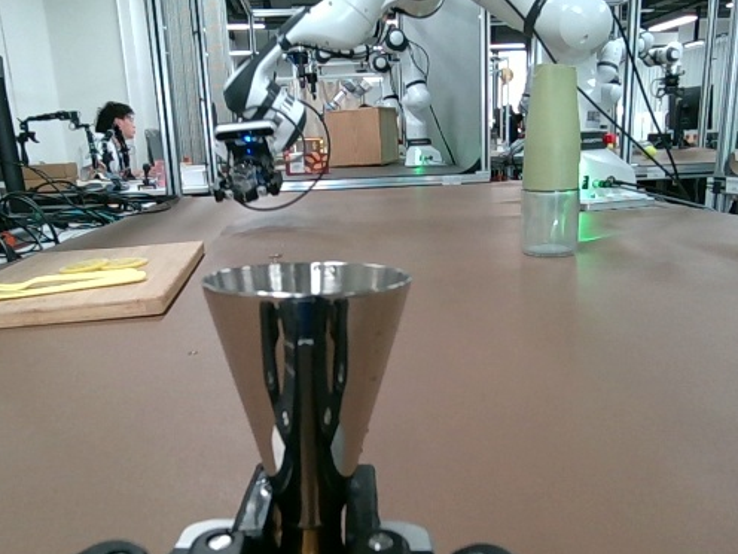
Compare the depth of the point at [708, 295] and the steel hourglass measuring cup at [305, 365]. Which is farther?
Answer:
the point at [708, 295]
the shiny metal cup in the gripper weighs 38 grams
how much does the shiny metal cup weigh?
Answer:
38 grams
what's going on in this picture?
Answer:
a gripper is holding a shiny metal cup over a brown table, with a wooden board, a green and clear bottle-like object and white robot arms beyond it.
Based on this photo, what's the distance between the steel hourglass measuring cup at [305, 365] and the tall olive-green bottle at [552, 155]?
Answer:
66.8 cm
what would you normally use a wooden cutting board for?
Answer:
it's for chopping or slicing food on.
closest to cam between the wooden cutting board at [152, 282] and the tall olive-green bottle at [552, 155]?
Answer:
the wooden cutting board
